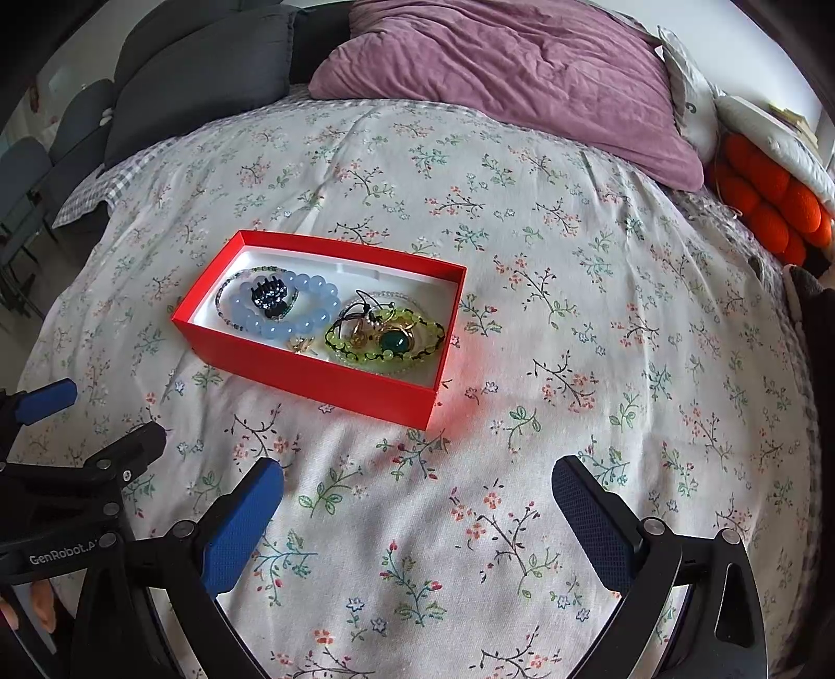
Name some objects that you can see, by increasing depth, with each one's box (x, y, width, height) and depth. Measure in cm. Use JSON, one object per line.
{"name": "red box", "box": [172, 230, 294, 200], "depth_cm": 17.2}
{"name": "blue bead bracelet", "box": [216, 267, 125, 75], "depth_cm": 18.8}

